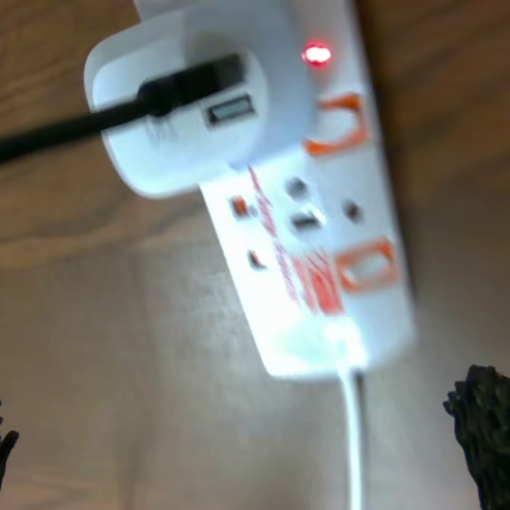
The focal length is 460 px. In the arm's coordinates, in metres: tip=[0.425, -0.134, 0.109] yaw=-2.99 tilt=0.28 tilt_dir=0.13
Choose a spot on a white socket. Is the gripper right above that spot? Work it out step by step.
White socket: pixel (320, 213)
Going straight down, the gripper lands at: (276, 248)
Gap right in the picture ≈ 0.015 m
Gap up in the picture ≈ 0.015 m
Picture right, in the arm's axes = (cos(yaw), sin(yaw)) = (cos(-2.99), sin(-2.99)) = (-0.989, -0.151)
Picture up, in the arm's axes = (-sin(yaw), cos(yaw)) = (0.151, -0.989)
Move = gap right × picture right + gap up × picture up = 0.015 × (-0.989, -0.151) + 0.015 × (0.151, -0.989) = (-0.013, -0.017) m
New position = tip + move = (0.425, -0.134) + (-0.013, -0.017) = (0.412, -0.151) m
Length of the move = √((-0.013)² + (-0.017)²) = 0.021 m
Lined up (within 0.02 m)? 0.021 ≥ 0.02, so no
